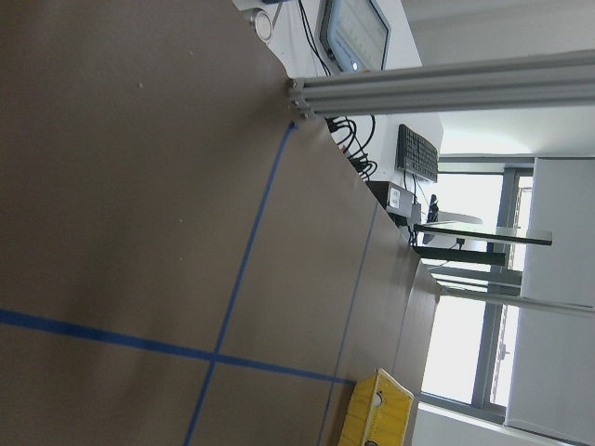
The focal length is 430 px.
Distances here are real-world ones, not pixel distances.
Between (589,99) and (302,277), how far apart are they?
0.45 m

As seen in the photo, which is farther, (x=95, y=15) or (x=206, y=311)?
(x=206, y=311)

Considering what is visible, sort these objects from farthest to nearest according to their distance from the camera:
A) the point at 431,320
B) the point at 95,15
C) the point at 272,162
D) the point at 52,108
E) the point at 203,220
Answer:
the point at 431,320 > the point at 272,162 > the point at 203,220 > the point at 95,15 > the point at 52,108

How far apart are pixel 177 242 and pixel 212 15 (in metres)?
0.26

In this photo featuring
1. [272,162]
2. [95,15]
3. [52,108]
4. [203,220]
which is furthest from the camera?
[272,162]

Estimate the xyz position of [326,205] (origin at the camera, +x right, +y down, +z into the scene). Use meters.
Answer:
(0.051, -0.033, 0.757)

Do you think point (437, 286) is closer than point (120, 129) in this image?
No

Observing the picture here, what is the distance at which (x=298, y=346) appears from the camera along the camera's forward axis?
72.0 centimetres

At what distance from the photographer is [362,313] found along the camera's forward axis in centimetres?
95.0

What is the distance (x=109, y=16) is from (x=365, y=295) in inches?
29.41

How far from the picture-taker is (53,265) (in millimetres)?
354

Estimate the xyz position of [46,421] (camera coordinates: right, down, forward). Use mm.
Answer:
(-211, 166, 361)

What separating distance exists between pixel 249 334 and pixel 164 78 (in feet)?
1.14

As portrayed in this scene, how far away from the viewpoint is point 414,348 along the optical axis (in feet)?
4.45

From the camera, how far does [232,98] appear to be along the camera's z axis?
0.52 meters

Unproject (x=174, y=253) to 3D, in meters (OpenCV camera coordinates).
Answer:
(-0.133, 0.031, 0.464)

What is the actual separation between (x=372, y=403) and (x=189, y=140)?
26.37 inches

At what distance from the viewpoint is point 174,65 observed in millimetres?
440

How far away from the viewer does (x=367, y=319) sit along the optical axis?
3.220 feet

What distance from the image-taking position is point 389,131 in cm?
127.8

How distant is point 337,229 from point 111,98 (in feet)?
1.63

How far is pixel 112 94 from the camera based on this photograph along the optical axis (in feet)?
1.26

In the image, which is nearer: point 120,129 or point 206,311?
point 120,129
